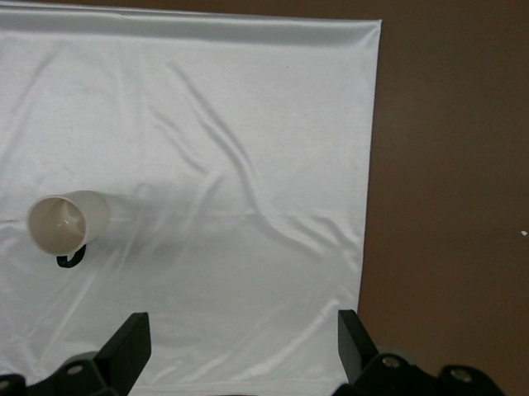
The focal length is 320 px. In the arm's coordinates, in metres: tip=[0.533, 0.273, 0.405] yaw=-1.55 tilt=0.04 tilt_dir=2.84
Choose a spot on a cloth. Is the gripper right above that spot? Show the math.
Cloth: at (219, 128)
Spot straight below the gripper: (260, 198)
Gap right in the picture ≈ -0.068 m
Gap up in the picture ≈ 0.123 m
Picture right, in the arm's axes = (cos(yaw), sin(yaw)) = (cos(-1.55), sin(-1.55)) = (0.021, -1.000)
Picture up, in the arm's axes = (-sin(yaw), cos(yaw)) = (1.000, 0.021)
Move = gap right × picture right + gap up × picture up = -0.068 × (0.021, -1.000) + 0.123 × (1.000, 0.021) = (0.122, 0.071) m
Goal = tip + move = (0.533, 0.273) + (0.122, 0.071) = (0.655, 0.344) m
Length of the move = √(0.122² + 0.071²) = 0.141 m
Lined up (within 0.02 m)? 0.141 ≥ 0.02, so no
